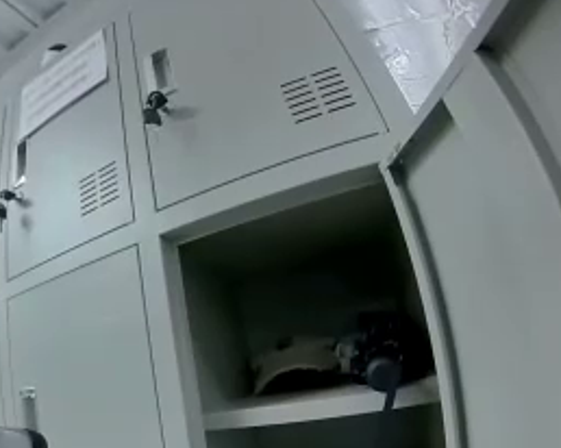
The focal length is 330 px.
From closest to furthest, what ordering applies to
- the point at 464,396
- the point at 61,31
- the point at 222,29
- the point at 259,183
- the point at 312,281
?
the point at 464,396 → the point at 259,183 → the point at 222,29 → the point at 312,281 → the point at 61,31

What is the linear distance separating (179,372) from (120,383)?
0.08 meters

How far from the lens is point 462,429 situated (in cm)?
23.7

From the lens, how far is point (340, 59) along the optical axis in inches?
15.35

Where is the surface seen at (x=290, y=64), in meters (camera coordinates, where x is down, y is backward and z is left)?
(-0.187, -0.401, -0.017)

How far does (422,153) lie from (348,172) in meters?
0.07

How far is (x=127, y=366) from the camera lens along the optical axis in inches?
12.05

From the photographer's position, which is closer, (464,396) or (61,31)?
(464,396)

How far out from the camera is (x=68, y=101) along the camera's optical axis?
48.6 centimetres

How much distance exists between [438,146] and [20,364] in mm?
544

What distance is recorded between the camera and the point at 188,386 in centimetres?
29.8

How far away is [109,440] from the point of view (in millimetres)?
276

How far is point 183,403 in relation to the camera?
283mm

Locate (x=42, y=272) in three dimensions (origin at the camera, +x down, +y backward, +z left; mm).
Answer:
(52, -378, 327)

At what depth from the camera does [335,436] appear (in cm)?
56.1

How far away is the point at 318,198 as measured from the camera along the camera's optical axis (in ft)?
1.19

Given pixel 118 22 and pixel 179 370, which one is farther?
pixel 118 22

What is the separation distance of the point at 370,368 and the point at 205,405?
18.4 centimetres

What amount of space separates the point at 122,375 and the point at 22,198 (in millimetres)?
357

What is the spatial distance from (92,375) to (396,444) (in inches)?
21.98

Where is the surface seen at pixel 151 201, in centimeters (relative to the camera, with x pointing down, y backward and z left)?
(-3.2, -37.4, 14.8)

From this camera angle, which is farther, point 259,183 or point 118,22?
point 118,22

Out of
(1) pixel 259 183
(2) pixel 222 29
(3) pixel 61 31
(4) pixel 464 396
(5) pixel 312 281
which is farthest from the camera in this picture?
(3) pixel 61 31
